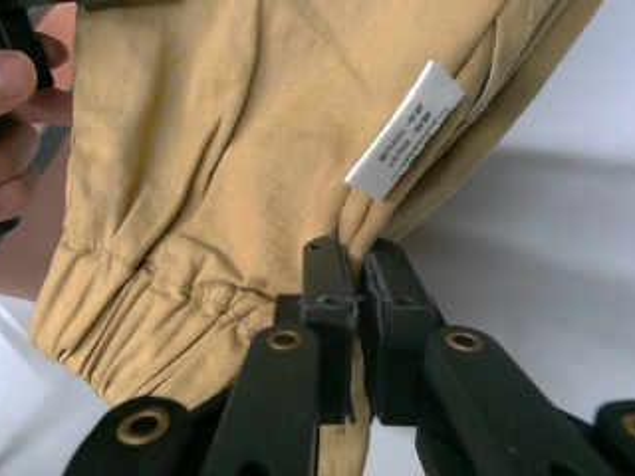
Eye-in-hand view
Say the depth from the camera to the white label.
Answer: About 79 millimetres.
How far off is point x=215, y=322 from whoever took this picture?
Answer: About 136 millimetres.
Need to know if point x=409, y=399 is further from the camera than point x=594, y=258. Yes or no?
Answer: No.
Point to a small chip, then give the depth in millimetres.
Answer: Can't see any small chip.
